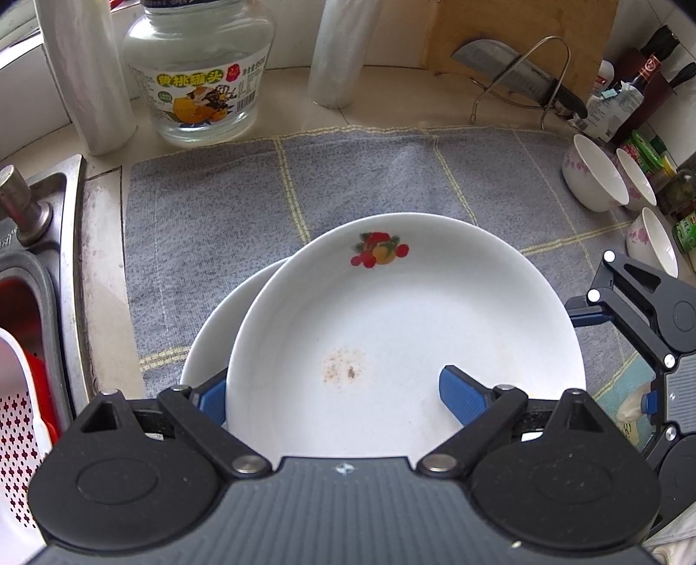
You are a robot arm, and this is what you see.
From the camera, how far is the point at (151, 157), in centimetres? 21.5cm.
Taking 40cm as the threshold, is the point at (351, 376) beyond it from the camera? No.
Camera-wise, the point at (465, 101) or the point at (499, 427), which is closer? The point at (499, 427).
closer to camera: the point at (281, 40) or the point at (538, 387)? The point at (538, 387).
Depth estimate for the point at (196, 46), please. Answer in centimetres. 14.4cm.
